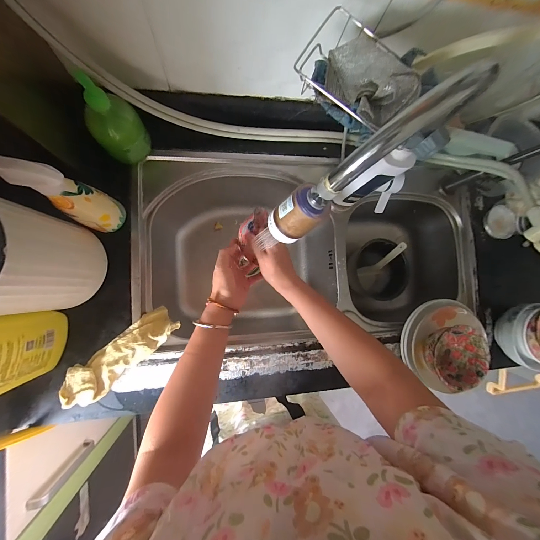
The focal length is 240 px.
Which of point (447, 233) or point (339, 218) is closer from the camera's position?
point (339, 218)

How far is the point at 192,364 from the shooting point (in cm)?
33.1

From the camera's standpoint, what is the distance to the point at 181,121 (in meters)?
0.46

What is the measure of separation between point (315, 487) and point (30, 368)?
42.3 cm

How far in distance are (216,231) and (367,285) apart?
17.92 inches

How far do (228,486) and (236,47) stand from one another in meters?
0.58

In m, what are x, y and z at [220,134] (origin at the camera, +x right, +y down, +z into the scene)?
(-0.102, -0.275, 0.487)

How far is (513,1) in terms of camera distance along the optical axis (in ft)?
1.11

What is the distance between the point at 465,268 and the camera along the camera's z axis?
23.42 inches

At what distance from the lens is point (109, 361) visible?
430 mm

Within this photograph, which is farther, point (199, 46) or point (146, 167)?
point (146, 167)

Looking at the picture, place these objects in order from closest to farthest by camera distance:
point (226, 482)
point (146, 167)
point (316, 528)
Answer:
point (316, 528) → point (226, 482) → point (146, 167)

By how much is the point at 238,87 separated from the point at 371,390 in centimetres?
54.8

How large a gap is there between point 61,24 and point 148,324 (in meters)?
0.47

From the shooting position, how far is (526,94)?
460 mm

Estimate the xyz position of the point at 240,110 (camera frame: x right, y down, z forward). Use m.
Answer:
(-0.061, -0.334, 0.502)

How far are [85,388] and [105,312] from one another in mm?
131

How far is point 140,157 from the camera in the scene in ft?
1.48

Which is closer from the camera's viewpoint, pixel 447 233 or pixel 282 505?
pixel 282 505

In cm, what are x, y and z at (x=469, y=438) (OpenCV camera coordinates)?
(17.5, 14.8, 21.0)

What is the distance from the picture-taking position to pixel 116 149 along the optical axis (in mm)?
415

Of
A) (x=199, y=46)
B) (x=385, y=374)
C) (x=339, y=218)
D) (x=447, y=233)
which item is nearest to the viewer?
(x=385, y=374)

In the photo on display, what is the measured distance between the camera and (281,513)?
200mm
